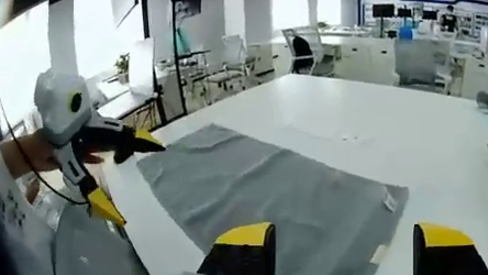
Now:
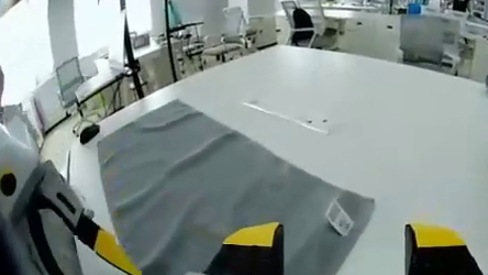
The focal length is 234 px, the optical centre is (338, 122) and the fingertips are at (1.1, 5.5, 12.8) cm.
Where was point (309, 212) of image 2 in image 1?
[364, 201]
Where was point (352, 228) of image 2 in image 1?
[396, 207]
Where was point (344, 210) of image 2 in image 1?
[390, 195]
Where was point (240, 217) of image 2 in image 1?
[314, 210]
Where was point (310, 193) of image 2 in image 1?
[362, 188]
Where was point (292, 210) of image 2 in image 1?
[352, 201]
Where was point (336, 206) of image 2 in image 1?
[386, 192]
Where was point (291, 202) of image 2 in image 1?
[350, 196]
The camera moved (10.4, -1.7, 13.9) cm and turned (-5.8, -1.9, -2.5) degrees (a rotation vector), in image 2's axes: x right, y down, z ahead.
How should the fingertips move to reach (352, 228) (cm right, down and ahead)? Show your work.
In image 1: (396, 207)
Lens distortion: too large to triangulate
Depth ≈ 29.1 cm
Right of the camera ≈ 1.9 cm
Down from the camera ≈ 14.3 cm
Offset = (right, down, depth) - fingertips = (1.9, 14.3, 29.1) - (1.1, 5.5, 12.8) = (0.8, 8.8, 16.3) cm
Between the fingers? no
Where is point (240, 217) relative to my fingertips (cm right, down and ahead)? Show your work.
In image 1: (314, 210)
Lens distortion: too large to triangulate
Depth ≈ 29.4 cm
Right of the camera ≈ -14.1 cm
Down from the camera ≈ 13.7 cm
Offset = (right, down, depth) - fingertips = (-14.1, 13.7, 29.4) - (1.1, 5.5, 12.8) = (-15.2, 8.2, 16.6) cm
Between the fingers? no
